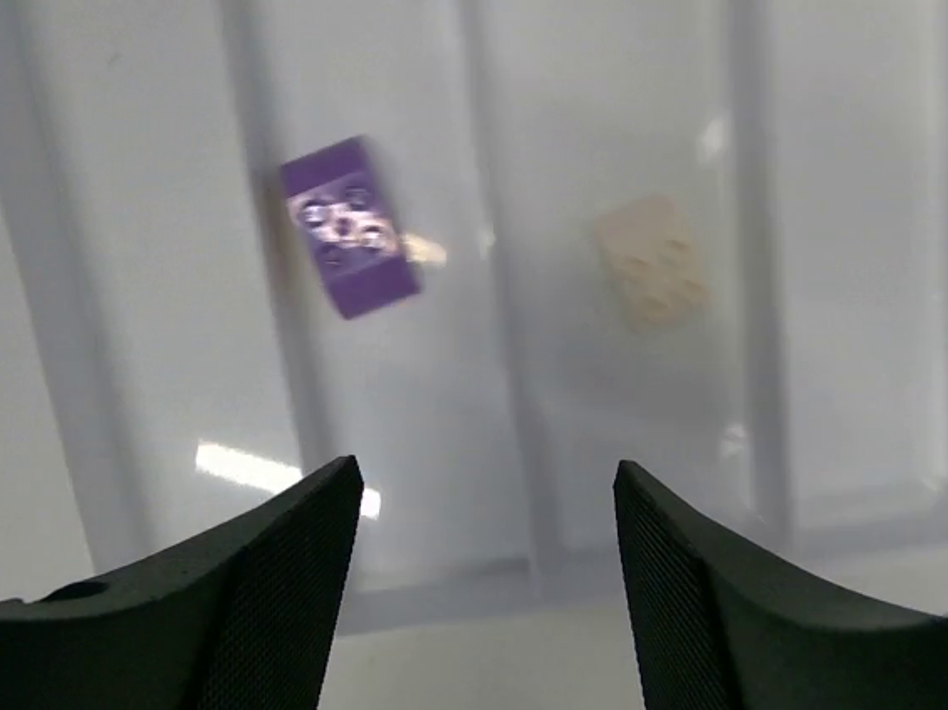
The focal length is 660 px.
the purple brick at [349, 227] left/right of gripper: left
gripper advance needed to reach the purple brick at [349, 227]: 4.7in
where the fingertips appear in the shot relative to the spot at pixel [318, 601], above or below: above
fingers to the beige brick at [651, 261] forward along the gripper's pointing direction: 4.4in
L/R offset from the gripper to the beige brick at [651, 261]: right: 2.2in
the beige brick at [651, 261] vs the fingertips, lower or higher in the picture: higher
